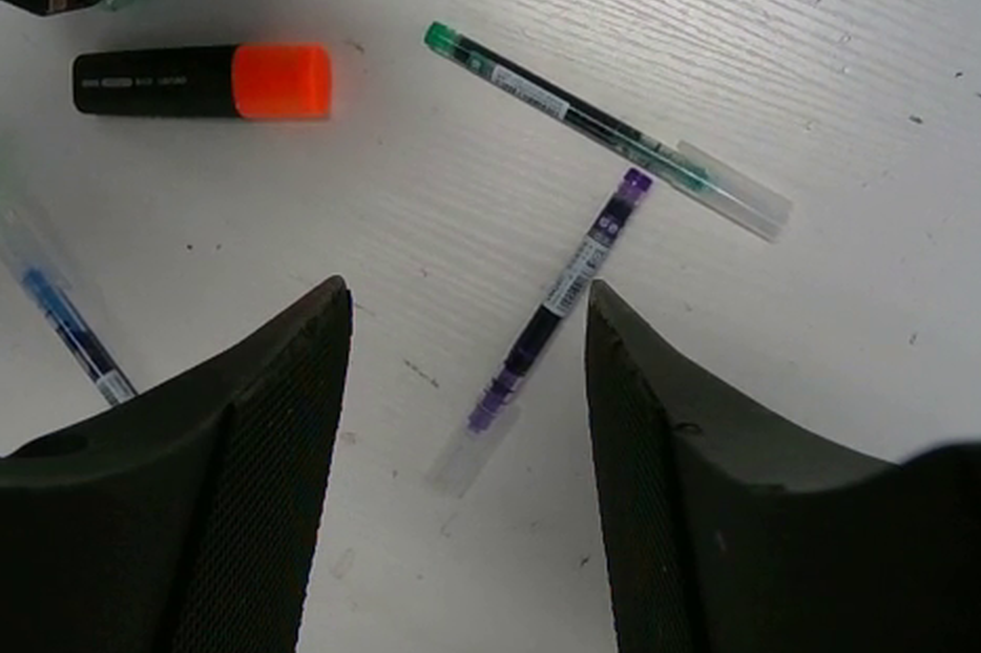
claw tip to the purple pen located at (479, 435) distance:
17.6 cm
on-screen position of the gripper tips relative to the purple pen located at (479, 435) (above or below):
above
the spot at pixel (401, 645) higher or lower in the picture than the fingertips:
lower
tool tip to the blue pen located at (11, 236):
27.6 cm
